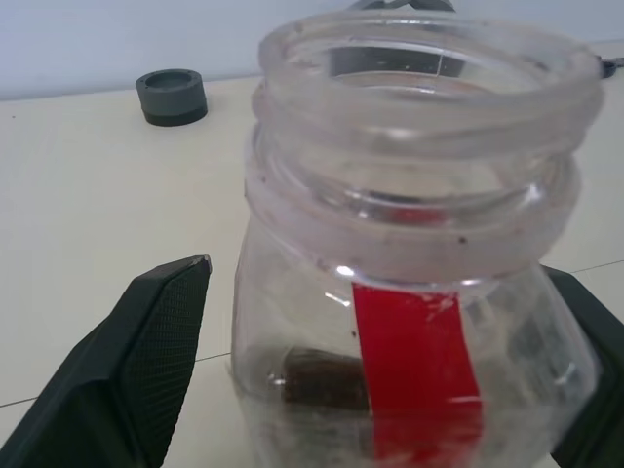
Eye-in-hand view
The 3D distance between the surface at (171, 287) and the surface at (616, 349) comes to 3.1 in.
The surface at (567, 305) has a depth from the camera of 2.8 in.
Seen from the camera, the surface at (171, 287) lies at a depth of 3.0 in.
